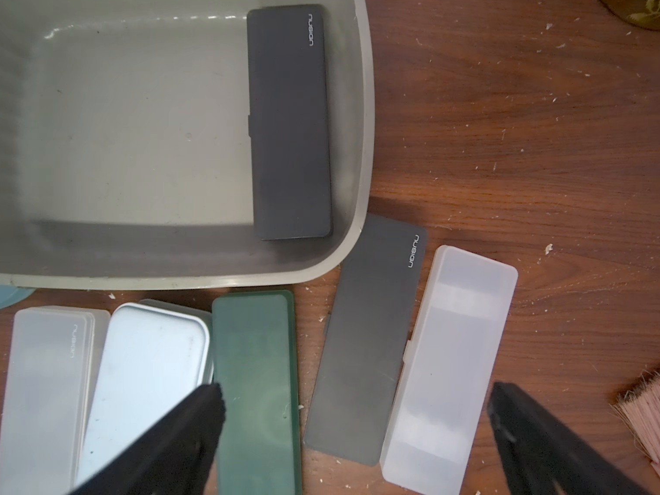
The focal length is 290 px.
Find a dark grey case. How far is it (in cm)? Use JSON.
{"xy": [370, 318], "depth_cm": 25.6}
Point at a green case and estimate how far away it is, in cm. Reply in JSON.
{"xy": [254, 325], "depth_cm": 25.6}
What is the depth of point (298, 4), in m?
0.269
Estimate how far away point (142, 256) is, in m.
0.286
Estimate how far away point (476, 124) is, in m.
0.291
